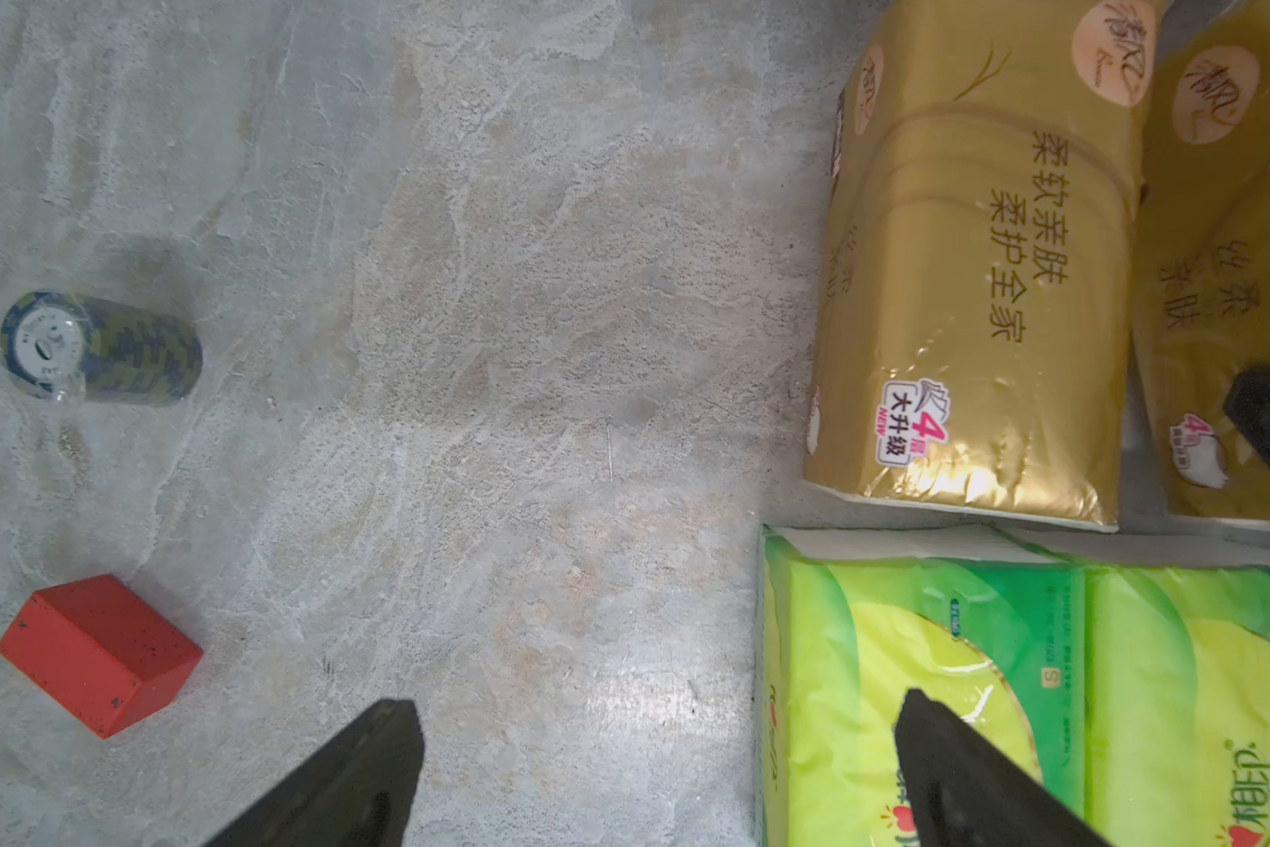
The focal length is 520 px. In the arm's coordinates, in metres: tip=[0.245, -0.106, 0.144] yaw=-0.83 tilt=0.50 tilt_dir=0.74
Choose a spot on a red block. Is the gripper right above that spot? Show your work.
Red block: at (91, 644)
Going straight down, the gripper lands at: (664, 549)
Gap right in the picture ≈ -0.228 m
Gap up in the picture ≈ -0.030 m
Picture right, in the arm's axes = (cos(yaw), sin(yaw)) = (cos(-0.83), sin(-0.83)) = (0.675, -0.738)
Picture up, in the arm's axes = (-sin(yaw), cos(yaw)) = (0.738, 0.675)
Move = gap right × picture right + gap up × picture up = -0.228 × (0.675, -0.738) + (-0.030) × (0.738, 0.675) = (-0.176, 0.148) m
Goal = tip + move = (0.245, -0.106) + (-0.176, 0.148) = (0.069, 0.042) m
Distance to move = √((-0.176)² + 0.148²) = 0.230 m
Lined up (within 0.02 m)? 0.230 ≥ 0.02, so no
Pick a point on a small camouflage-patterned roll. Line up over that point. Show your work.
Small camouflage-patterned roll: at (81, 348)
Going straight down, the gripper lands at: (664, 549)
Gap right in the picture ≈ -0.212 m
Gap up in the picture ≈ 0.078 m
Picture right, in the arm's axes = (cos(yaw), sin(yaw)) = (cos(-0.83), sin(-0.83)) = (0.675, -0.738)
Picture up, in the arm's axes = (-sin(yaw), cos(yaw)) = (0.738, 0.675)
Move = gap right × picture right + gap up × picture up = -0.212 × (0.675, -0.738) + 0.078 × (0.738, 0.675) = (-0.086, 0.209) m
Goal = tip + move = (0.245, -0.106) + (-0.086, 0.209) = (0.159, 0.103) m
Distance to move = √((-0.086)² + 0.209²) = 0.226 m
Already lined up (within 0.02 m)? 0.226 ≥ 0.02, so no
